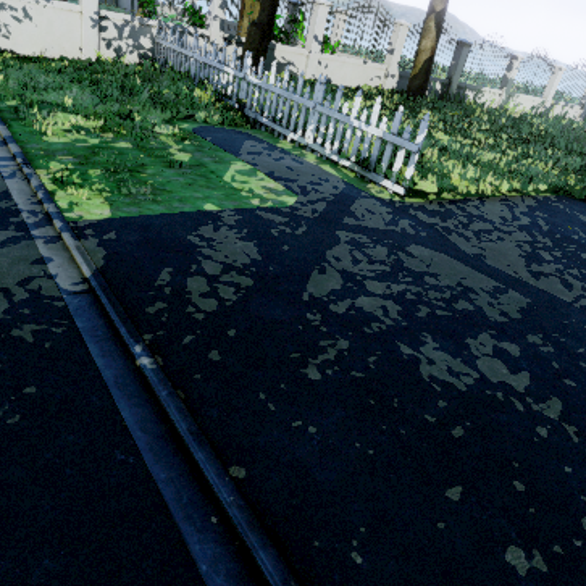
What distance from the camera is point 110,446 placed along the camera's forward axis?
2.52 m

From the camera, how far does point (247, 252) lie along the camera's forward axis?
186 inches

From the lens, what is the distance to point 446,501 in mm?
2546

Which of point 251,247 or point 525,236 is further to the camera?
point 525,236

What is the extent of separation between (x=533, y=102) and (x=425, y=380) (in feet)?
77.8

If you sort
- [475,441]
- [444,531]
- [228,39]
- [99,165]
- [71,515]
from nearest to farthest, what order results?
[71,515] → [444,531] → [475,441] → [99,165] → [228,39]

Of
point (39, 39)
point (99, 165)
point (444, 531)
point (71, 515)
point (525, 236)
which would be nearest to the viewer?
point (71, 515)

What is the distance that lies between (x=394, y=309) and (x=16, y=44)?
39.7ft

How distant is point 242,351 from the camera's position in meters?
3.40

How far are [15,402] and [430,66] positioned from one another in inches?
644

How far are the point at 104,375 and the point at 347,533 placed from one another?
1.64 m

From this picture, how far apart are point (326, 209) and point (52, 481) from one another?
4587 millimetres

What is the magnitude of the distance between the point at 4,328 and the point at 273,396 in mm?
1716

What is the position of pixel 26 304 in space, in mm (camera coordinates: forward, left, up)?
(3450, 1787, -85)

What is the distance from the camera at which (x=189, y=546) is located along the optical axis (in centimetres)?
212

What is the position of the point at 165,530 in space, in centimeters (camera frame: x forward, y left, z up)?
(217, 55, -103)

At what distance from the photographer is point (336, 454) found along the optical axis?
272 centimetres

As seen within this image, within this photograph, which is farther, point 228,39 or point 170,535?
point 228,39

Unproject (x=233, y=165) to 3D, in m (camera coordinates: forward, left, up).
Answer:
(7.14, 0.81, 1.71)

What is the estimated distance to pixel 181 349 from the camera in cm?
332

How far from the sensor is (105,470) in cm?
238

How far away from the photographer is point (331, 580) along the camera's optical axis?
2.09 meters

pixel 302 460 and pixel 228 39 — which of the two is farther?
pixel 228 39
